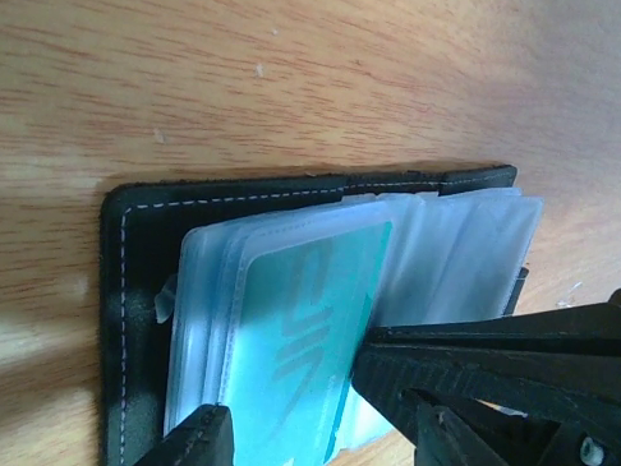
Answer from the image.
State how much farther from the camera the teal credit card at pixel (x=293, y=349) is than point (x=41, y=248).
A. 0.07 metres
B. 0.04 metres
B
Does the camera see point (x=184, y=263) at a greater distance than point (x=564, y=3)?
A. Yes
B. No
B
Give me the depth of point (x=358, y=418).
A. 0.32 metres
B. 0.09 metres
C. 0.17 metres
C
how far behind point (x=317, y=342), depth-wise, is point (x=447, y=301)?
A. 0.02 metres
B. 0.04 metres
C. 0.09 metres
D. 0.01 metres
B
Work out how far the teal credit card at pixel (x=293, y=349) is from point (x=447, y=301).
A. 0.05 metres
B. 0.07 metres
B
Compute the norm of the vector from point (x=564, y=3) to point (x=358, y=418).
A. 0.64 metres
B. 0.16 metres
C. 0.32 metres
B
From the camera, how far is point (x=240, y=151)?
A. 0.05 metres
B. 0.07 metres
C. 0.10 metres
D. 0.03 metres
C
